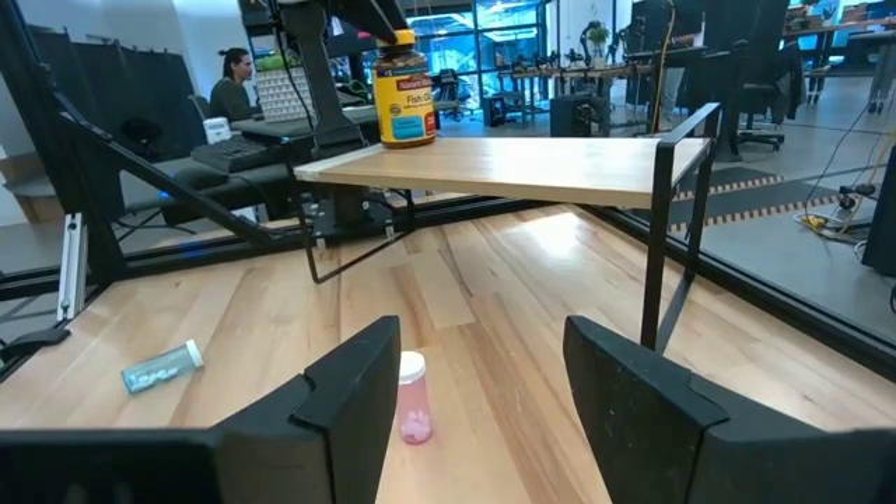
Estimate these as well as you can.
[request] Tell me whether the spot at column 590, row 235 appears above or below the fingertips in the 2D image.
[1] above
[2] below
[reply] [1] above
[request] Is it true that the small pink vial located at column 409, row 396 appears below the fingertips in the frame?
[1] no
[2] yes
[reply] [2] yes
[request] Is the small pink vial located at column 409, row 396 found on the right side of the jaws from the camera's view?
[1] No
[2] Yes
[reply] [1] No
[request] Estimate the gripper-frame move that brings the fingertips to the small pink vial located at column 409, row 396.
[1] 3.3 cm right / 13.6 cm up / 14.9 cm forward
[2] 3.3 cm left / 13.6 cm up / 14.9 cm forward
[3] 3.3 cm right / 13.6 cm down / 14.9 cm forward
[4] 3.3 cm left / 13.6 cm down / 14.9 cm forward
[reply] [4] 3.3 cm left / 13.6 cm down / 14.9 cm forward
